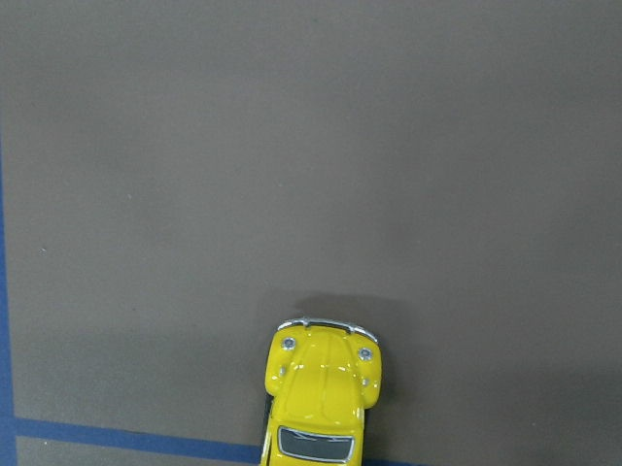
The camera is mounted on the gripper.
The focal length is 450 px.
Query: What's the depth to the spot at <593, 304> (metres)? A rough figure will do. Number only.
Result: 0.20
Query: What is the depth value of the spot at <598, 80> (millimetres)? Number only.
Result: 179
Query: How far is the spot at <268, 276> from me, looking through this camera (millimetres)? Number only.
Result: 200
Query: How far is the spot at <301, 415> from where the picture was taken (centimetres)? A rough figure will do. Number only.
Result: 18
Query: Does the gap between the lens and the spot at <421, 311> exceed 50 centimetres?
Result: No.
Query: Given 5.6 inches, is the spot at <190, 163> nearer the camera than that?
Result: No.
